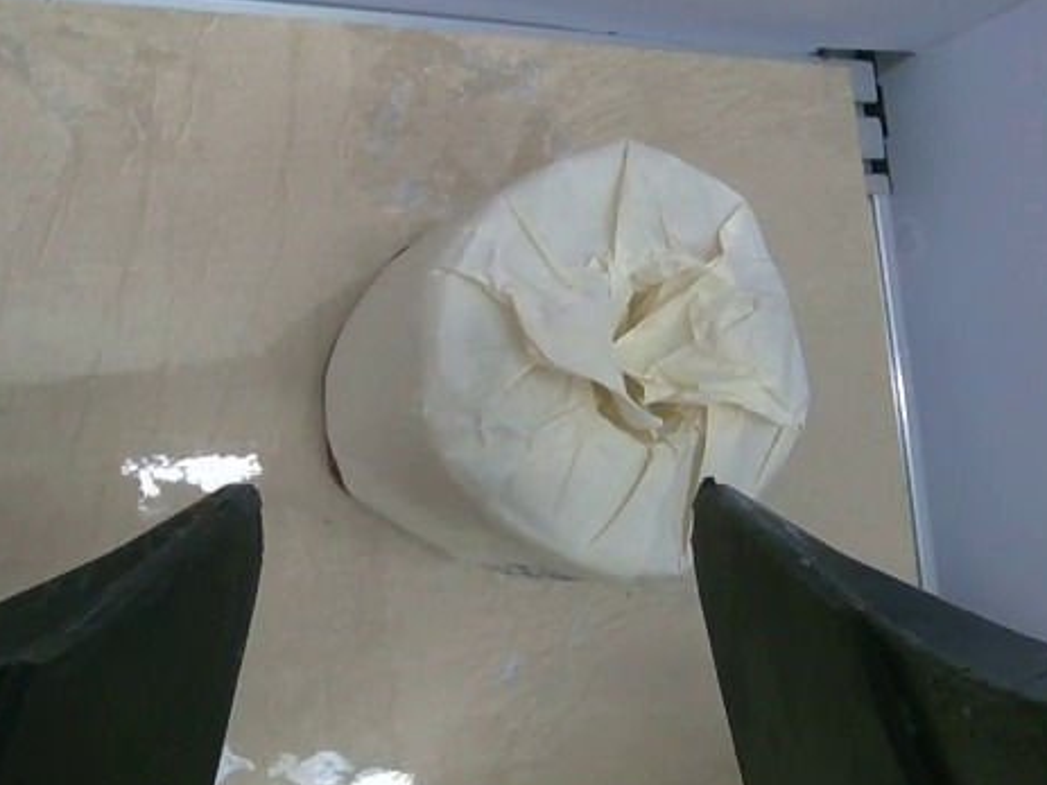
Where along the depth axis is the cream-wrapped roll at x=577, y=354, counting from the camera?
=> Roughly 20.2cm from the viewpoint.
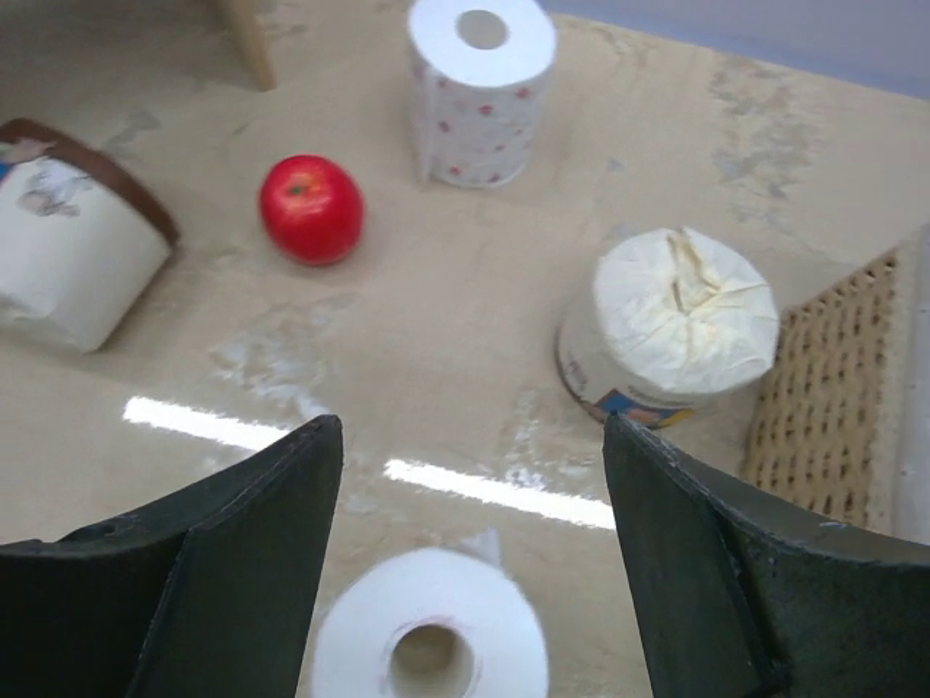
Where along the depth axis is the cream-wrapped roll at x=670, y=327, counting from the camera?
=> Roughly 32.8cm from the viewpoint.
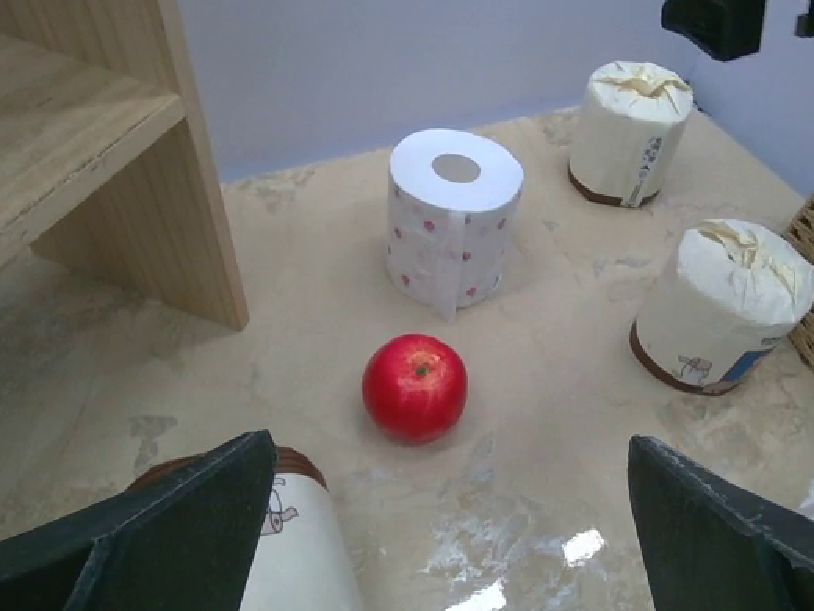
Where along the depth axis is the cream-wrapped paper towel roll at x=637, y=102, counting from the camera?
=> Roughly 59.6cm from the viewpoint.
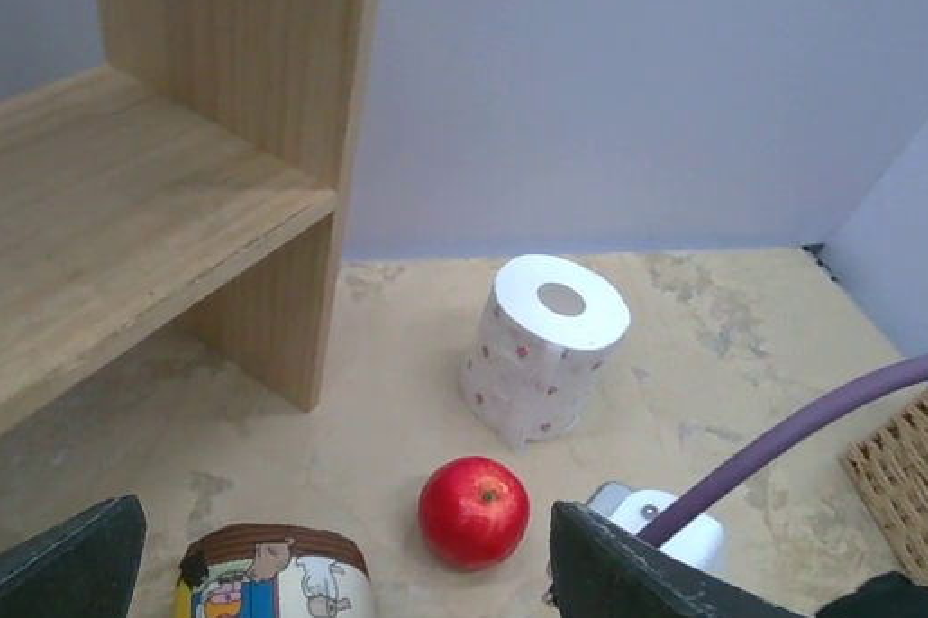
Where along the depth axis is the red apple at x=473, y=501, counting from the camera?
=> Roughly 46.7cm from the viewpoint.
